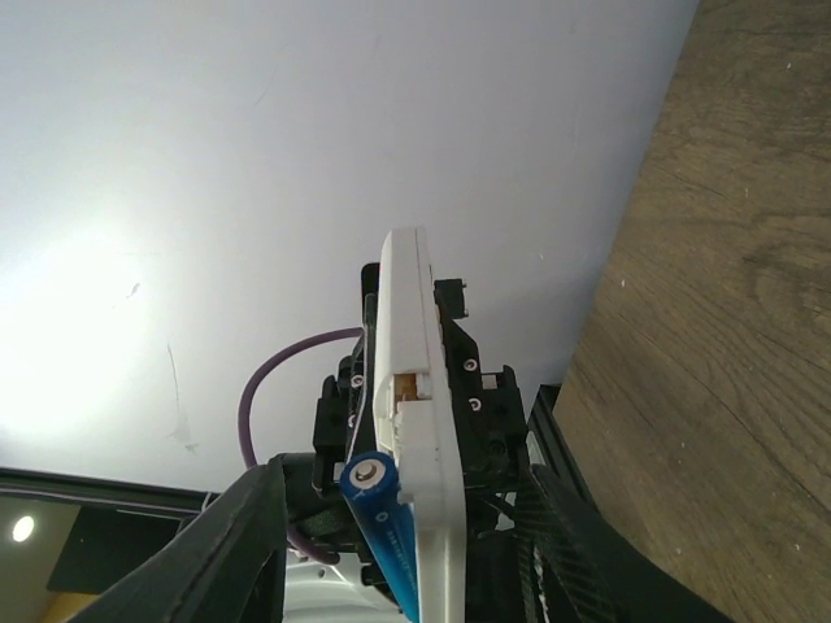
From the viewpoint of this photo, the blue battery at 370,486 is four inches away.
